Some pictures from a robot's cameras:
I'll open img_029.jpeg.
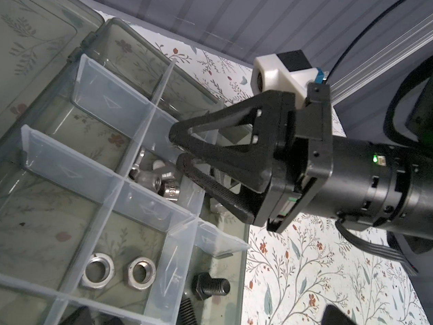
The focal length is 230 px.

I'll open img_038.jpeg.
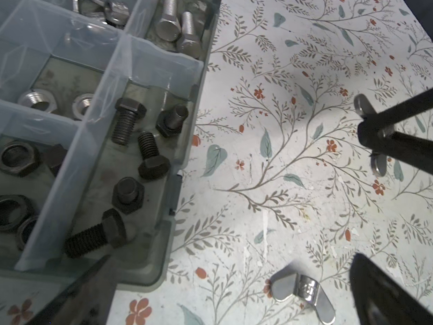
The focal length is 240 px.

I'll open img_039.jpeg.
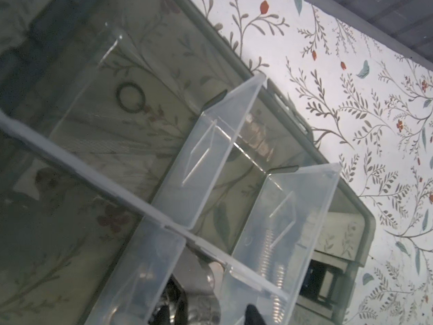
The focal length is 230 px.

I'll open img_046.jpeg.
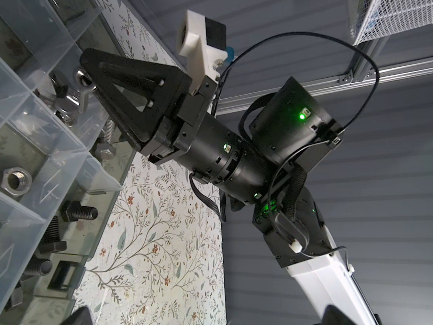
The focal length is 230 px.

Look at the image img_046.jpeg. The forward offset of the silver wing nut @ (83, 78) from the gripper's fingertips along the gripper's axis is 16.0 cm.
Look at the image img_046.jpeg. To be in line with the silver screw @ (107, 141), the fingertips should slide 12.7 cm left.
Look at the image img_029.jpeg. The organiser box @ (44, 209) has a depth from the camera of 17.6 cm.
